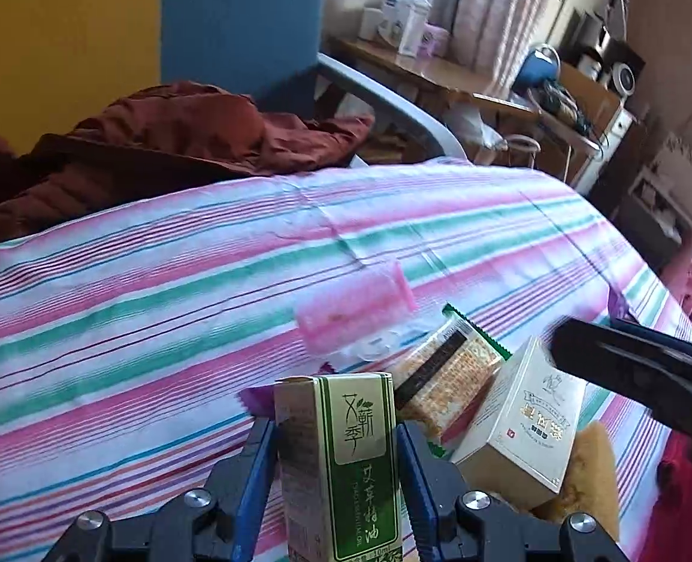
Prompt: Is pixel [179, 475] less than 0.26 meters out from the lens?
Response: Yes

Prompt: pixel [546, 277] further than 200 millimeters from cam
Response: Yes

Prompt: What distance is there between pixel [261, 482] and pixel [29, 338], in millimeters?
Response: 202 millimeters

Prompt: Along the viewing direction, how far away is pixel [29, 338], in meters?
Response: 0.172 meters

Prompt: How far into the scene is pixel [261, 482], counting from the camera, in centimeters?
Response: 8.8 centimeters

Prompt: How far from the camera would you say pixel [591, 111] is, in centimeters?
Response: 150.6 centimeters

